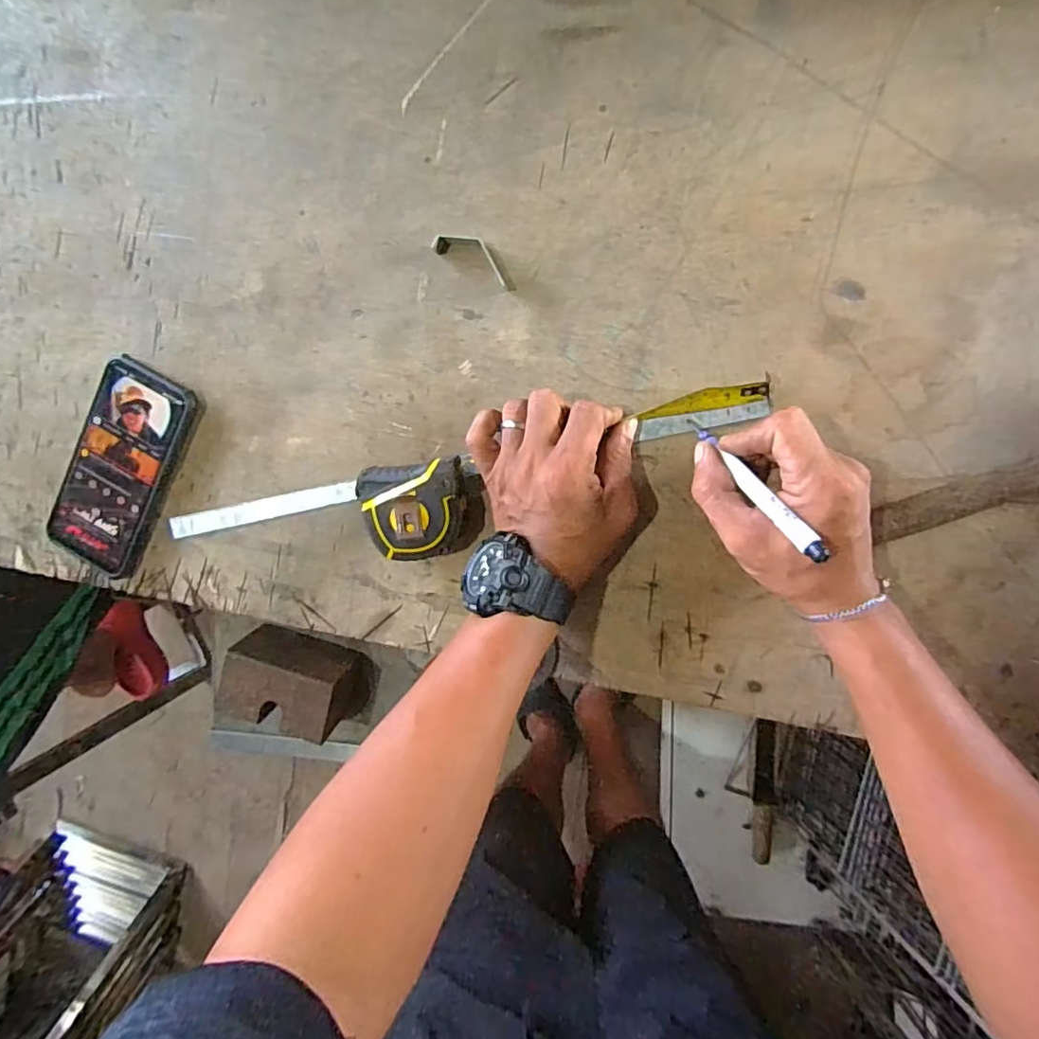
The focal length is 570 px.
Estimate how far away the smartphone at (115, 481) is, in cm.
46.1
